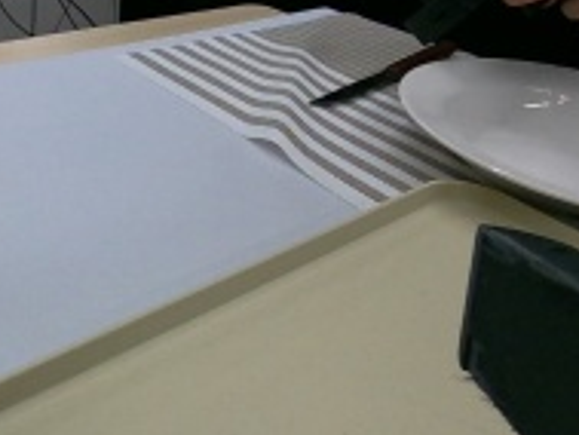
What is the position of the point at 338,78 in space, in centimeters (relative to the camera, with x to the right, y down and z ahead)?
(3.6, -11.1, 54.7)

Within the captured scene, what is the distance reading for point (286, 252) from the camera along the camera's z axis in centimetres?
31.4

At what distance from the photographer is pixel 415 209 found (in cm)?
38.3

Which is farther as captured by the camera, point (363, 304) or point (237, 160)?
point (237, 160)

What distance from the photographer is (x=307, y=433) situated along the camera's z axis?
0.794ft

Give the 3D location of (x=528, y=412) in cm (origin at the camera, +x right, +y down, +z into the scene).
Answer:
(3.0, 2.5, 9.4)

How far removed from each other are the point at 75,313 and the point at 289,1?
110.3cm

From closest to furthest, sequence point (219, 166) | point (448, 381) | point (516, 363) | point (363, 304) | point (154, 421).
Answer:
1. point (516, 363)
2. point (154, 421)
3. point (448, 381)
4. point (363, 304)
5. point (219, 166)

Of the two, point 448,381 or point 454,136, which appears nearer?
point 448,381

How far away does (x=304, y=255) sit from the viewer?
1.061 ft

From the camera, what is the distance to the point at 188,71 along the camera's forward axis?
1.679 feet

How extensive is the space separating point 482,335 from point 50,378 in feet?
0.570

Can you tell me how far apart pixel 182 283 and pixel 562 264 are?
0.225 meters

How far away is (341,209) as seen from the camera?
0.382 metres

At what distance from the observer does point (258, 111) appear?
47.0cm

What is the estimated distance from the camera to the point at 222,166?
397mm

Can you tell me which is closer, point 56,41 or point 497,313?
point 497,313

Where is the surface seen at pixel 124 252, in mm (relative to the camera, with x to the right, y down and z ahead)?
(-79, 17, 310)

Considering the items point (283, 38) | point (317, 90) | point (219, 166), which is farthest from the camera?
point (283, 38)

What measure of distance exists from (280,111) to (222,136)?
0.063 metres

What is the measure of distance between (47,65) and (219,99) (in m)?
0.134

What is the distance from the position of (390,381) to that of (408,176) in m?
0.181

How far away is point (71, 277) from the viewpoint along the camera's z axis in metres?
0.288
